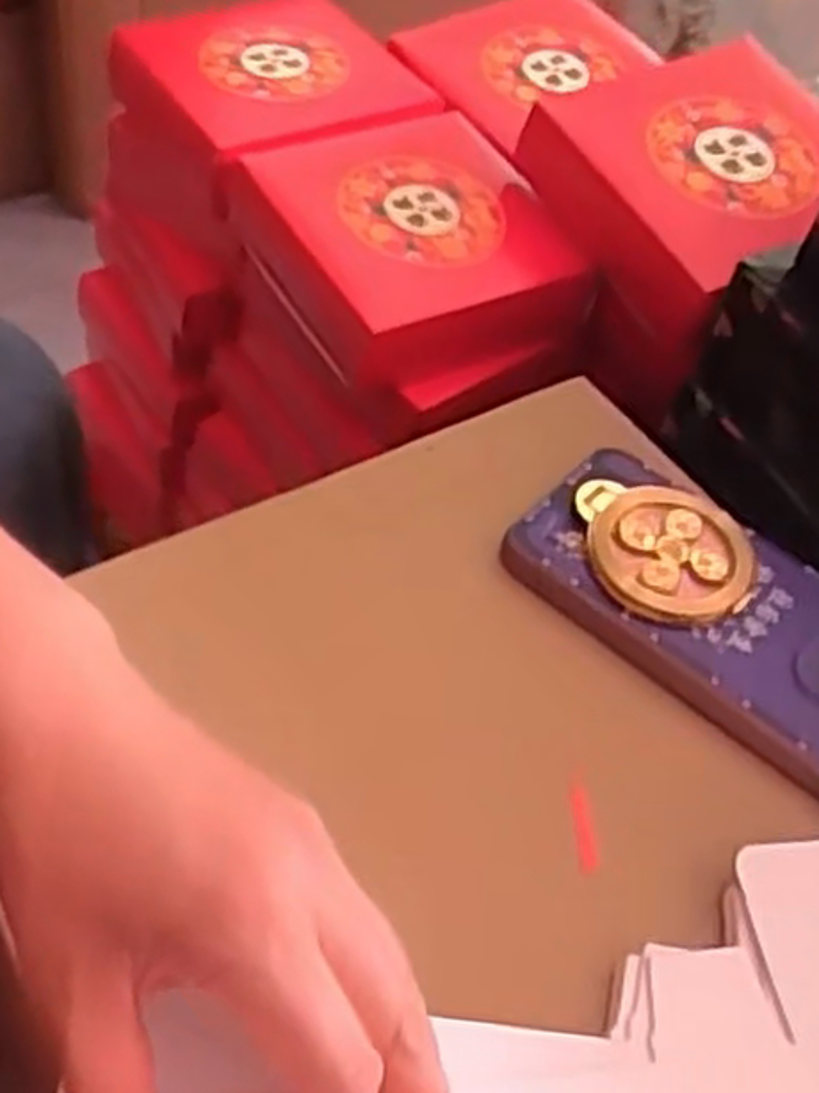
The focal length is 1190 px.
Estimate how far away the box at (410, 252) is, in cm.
56.9
